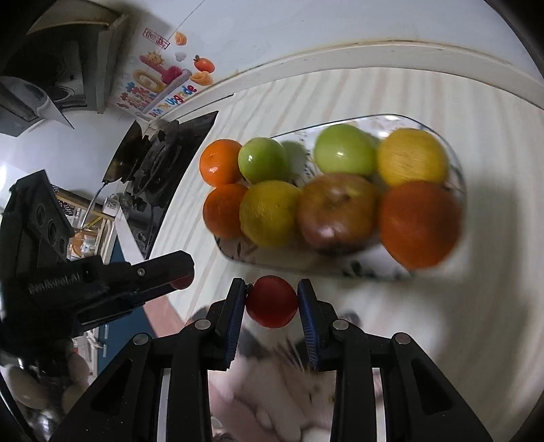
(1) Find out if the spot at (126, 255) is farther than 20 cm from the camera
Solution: Yes.
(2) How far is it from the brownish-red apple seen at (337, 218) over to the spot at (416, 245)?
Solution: 5.4 cm.
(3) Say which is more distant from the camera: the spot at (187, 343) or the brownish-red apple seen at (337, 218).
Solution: The brownish-red apple seen at (337, 218).
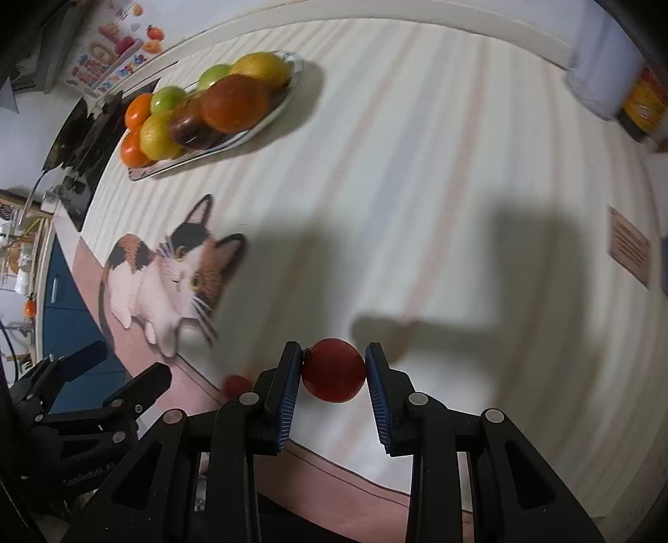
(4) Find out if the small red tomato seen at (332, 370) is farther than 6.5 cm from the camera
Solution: Yes.
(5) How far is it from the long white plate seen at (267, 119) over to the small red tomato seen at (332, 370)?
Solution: 19.9 cm.
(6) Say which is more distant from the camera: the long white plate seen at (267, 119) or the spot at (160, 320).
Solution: The spot at (160, 320).
